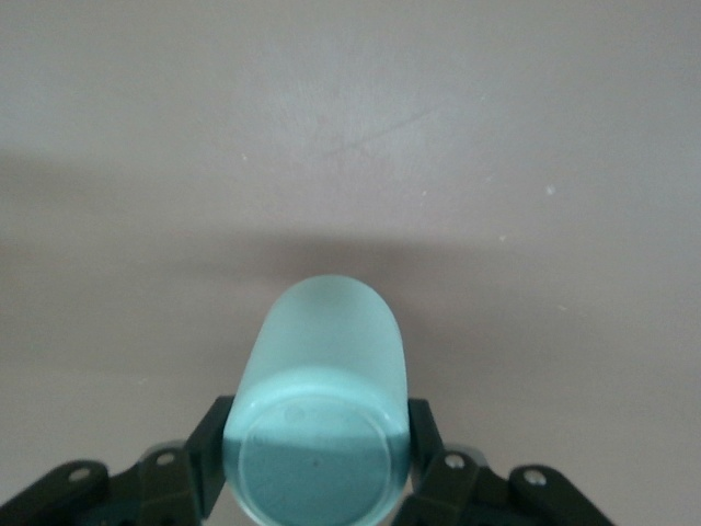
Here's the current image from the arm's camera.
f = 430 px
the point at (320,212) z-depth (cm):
28.0
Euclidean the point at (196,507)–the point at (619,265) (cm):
29.0
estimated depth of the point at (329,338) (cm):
14.1
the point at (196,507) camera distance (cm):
9.0
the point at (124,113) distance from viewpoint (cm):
27.1
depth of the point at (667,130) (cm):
26.5
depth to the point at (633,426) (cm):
30.4
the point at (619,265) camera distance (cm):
28.2
